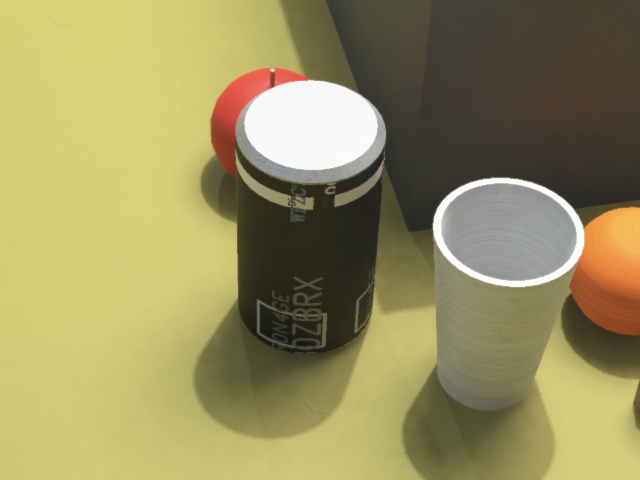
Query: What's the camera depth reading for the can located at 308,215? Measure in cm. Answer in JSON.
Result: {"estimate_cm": 67.1}
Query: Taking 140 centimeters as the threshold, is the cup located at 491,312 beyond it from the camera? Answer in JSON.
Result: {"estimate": false}
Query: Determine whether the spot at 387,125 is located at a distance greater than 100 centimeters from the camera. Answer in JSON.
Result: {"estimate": false}
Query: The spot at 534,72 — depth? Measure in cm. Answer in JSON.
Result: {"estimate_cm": 74.1}
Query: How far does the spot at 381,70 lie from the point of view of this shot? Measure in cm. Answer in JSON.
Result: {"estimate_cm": 81.4}
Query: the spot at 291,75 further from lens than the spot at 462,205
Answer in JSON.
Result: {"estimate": true}
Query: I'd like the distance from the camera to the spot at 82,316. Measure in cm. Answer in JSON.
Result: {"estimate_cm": 75.7}
